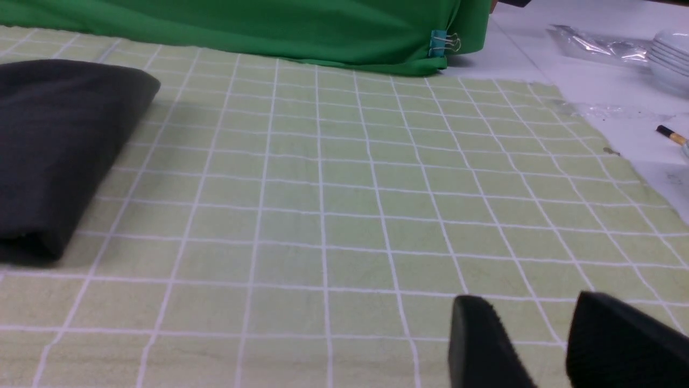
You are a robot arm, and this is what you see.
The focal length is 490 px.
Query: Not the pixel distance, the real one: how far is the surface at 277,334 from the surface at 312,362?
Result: ~1 inch
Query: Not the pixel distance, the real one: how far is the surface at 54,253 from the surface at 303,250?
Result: ~6 inches
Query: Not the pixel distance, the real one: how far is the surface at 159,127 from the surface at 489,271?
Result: ~12 inches
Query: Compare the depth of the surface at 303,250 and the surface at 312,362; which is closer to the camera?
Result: The surface at 312,362
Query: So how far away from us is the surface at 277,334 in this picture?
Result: ~11 inches
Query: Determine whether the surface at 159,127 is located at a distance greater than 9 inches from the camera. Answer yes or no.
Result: Yes
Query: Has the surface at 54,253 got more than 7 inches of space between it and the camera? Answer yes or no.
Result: Yes
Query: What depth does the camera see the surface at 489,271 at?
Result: ~14 inches
